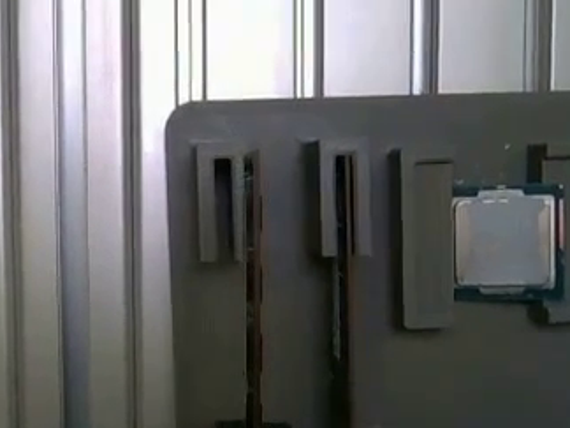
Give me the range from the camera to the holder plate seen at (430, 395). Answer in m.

0.236 meters

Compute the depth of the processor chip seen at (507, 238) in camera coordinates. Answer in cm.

22.9 centimeters

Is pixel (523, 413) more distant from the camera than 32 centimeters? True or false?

False

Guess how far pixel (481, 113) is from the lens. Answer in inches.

9.3 inches

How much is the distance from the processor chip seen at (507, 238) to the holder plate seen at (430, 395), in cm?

5.7 centimeters

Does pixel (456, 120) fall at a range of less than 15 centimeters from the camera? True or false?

False

